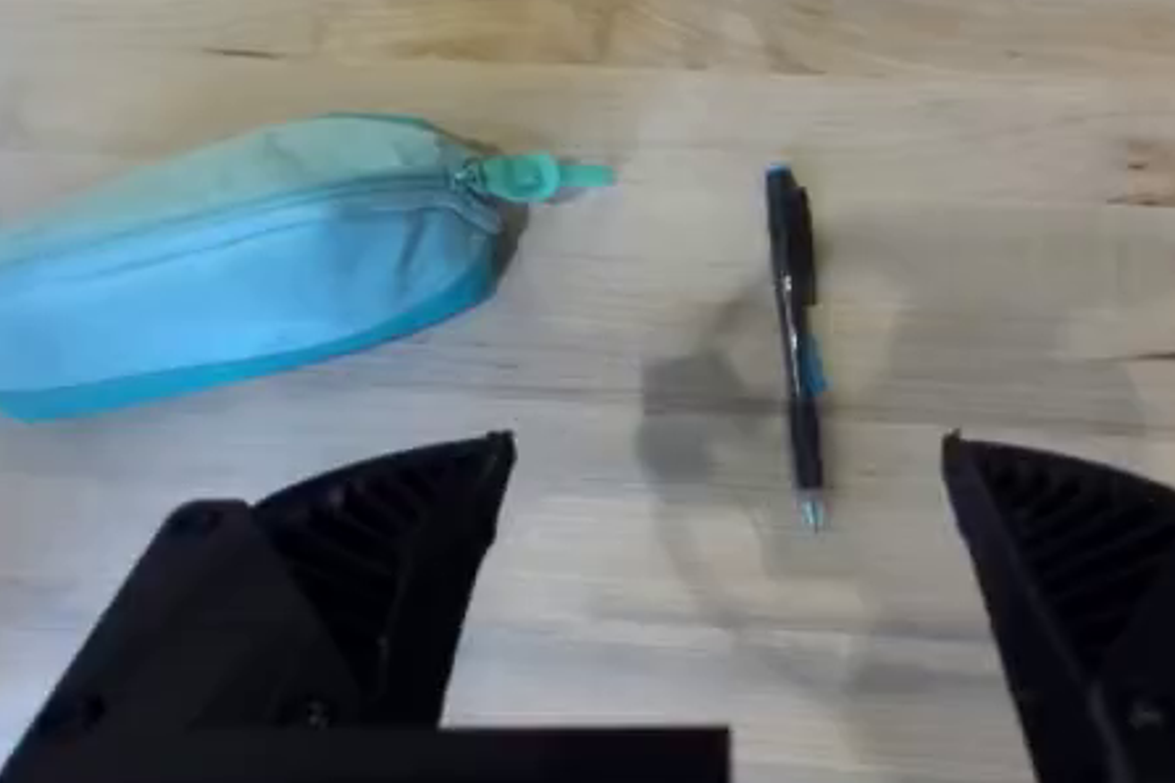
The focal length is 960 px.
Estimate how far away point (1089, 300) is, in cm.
38.2
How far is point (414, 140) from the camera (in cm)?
34.1
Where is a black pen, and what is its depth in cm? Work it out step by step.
Location: (792, 345)
Opposite edges: (784, 165), (816, 526)
Span in pixels = √((816 - 784)² + (526 - 165)²) = 362 px
Real span ≈ 14.6 cm
Depth = focal length · real span / span in pixels = 960 · 14.6 / 362 = 38.7 cm
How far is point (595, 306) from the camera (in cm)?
39.5
